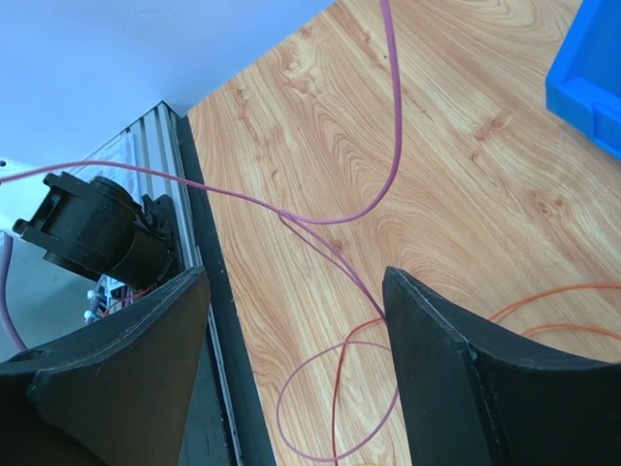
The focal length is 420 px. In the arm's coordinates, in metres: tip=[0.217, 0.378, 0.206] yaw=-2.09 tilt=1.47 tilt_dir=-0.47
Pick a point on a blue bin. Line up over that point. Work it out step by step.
Blue bin: at (606, 46)
Going straight down, the gripper lands at: (421, 389)
Gap right in the picture ≈ 0.173 m
Gap up in the picture ≈ 0.187 m
Picture right, in the arm's axes = (cos(yaw), sin(yaw)) = (cos(-2.09), sin(-2.09)) = (-0.496, -0.868)
Picture up, in the arm's axes = (-sin(yaw), cos(yaw)) = (0.868, -0.496)
Move = gap right × picture right + gap up × picture up = 0.173 × (-0.496, -0.868) + 0.187 × (0.868, -0.496) = (0.077, -0.243) m
Goal = tip + move = (0.217, 0.378) + (0.077, -0.243) = (0.294, 0.135) m
Distance to move = √(0.077² + (-0.243)²) = 0.255 m
Lined up before the move (within 0.02 m)? 0.255 ≥ 0.02, so no
